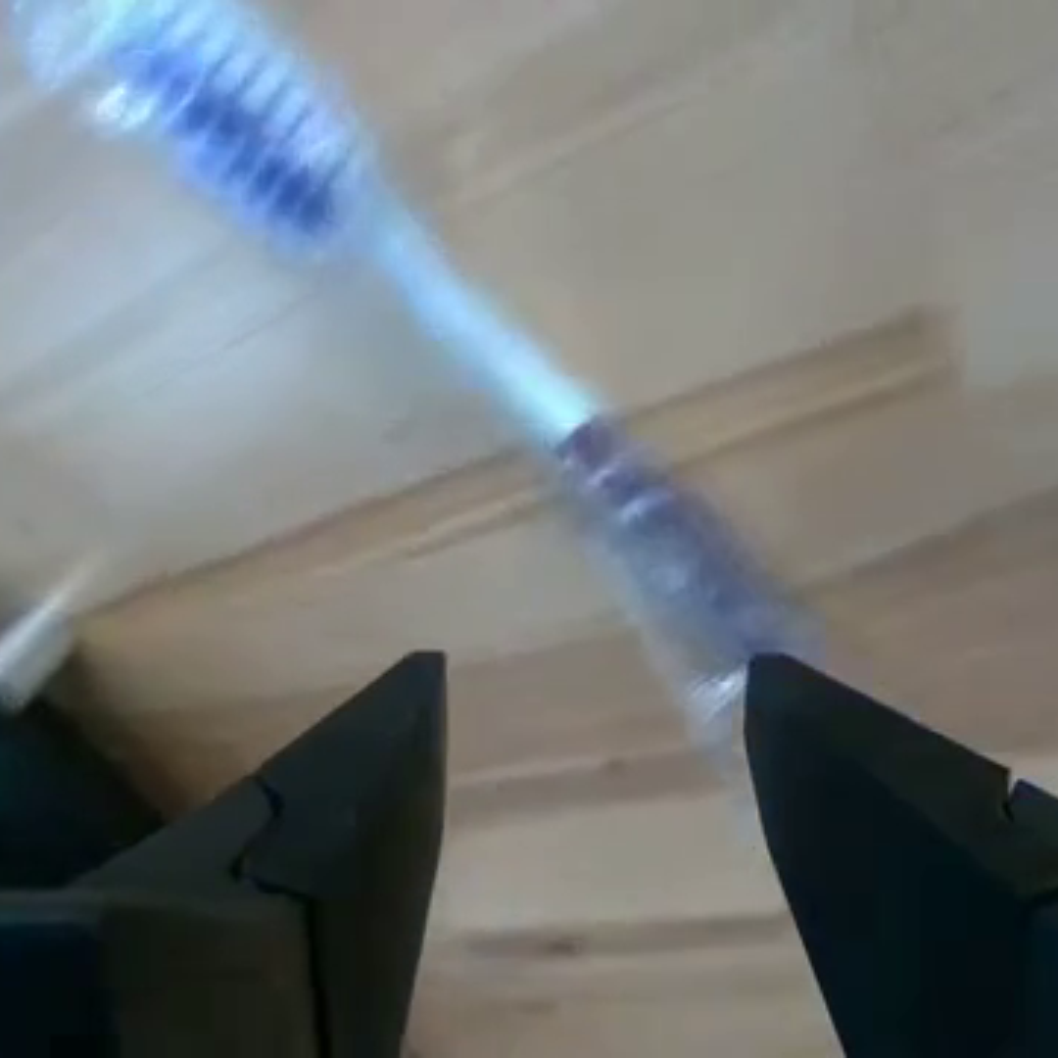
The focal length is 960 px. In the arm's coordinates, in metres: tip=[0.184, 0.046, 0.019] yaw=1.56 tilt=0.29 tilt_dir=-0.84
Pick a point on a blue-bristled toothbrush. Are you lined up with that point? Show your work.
Blue-bristled toothbrush: pixel (436, 295)
Going straight down, the gripper lands at: (624, 552)
Error right in the picture ≈ -0.026 m
Error up in the picture ≈ 0.037 m
Picture right, in the arm's axes = (cos(yaw), sin(yaw)) = (cos(1.56), sin(1.56)) = (0.011, 1.000)
Picture up, in the arm's axes = (-sin(yaw), cos(yaw)) = (-1.000, 0.011)
Move = error right · picture right + error up · picture up = -0.026 · (0.011, 1.000) + 0.037 · (-1.000, 0.011) = (-0.037, -0.026) m
Goal = tip + move = (0.184, 0.046) + (-0.037, -0.026) = (0.147, 0.020) m
Distance to move = √((-0.037)² + (-0.026)²) = 0.045 m
Lined up (within 0.02 m)? 0.045 ≥ 0.02, so no
